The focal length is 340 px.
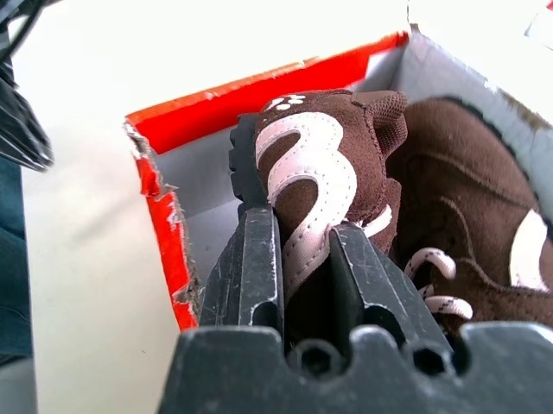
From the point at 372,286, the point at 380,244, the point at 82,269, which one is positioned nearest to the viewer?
the point at 372,286

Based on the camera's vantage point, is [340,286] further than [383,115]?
No

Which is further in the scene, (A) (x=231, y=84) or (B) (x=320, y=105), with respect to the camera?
(A) (x=231, y=84)

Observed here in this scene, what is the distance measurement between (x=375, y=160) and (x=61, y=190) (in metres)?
0.26

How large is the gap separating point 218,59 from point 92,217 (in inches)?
7.26

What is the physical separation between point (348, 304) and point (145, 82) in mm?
317

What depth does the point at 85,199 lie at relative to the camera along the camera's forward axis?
254mm

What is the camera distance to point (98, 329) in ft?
0.67

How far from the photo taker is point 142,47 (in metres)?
0.35

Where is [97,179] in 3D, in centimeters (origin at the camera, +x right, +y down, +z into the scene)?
(-13.5, -2.1, 26.1)

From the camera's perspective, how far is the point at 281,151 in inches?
3.88

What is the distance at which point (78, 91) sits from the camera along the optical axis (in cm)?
32.5

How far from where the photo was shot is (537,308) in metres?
0.11

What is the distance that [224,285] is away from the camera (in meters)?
0.07

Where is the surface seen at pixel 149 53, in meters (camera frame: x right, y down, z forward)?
(-0.123, -0.154, 0.339)

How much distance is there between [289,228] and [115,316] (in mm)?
167

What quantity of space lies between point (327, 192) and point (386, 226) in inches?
0.87

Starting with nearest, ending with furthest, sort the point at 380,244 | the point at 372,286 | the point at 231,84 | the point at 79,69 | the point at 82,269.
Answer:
the point at 372,286, the point at 380,244, the point at 231,84, the point at 82,269, the point at 79,69

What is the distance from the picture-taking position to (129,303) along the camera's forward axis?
209 millimetres

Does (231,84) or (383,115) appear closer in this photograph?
(383,115)

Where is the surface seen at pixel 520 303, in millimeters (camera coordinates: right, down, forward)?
(79, 31, 108)

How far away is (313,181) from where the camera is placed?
89mm

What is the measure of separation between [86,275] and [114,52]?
0.800ft
